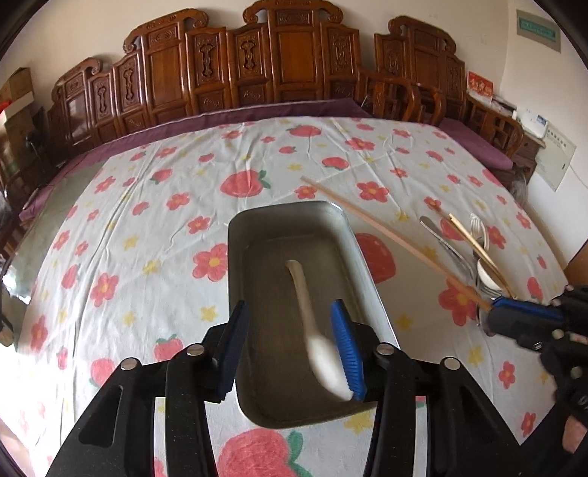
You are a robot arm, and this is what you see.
**does the point at (153, 389) sit closer to the lens than the point at (180, 329) does
Return a boolean.**
true

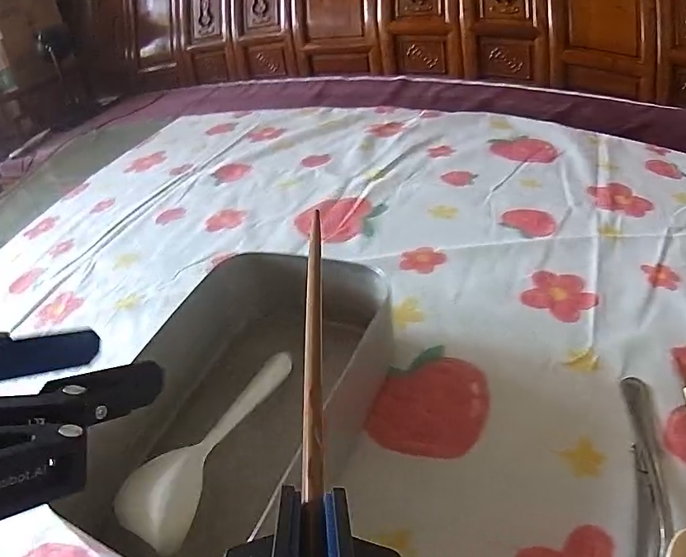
**does the point at (261, 137) sit closer to the lens than the point at (142, 247) does
Return a boolean.**
false

